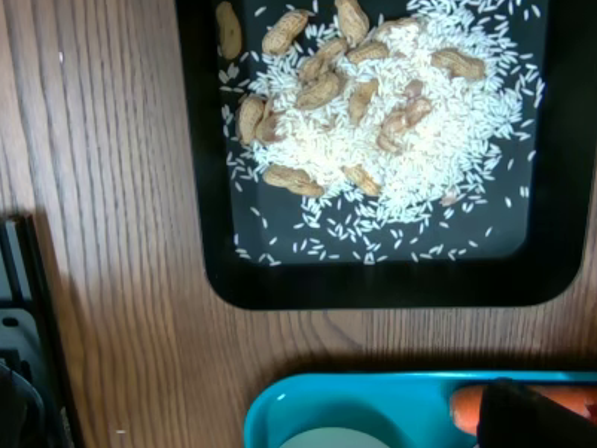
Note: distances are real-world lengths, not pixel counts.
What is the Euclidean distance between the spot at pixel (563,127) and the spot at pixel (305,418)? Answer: 23.0 centimeters.
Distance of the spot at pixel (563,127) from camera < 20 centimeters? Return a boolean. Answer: False
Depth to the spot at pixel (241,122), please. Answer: 25.8 centimeters.
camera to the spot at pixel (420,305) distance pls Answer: 25.5 centimeters.
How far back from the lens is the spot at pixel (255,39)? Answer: 25.3 centimeters.
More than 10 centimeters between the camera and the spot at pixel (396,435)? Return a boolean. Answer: True
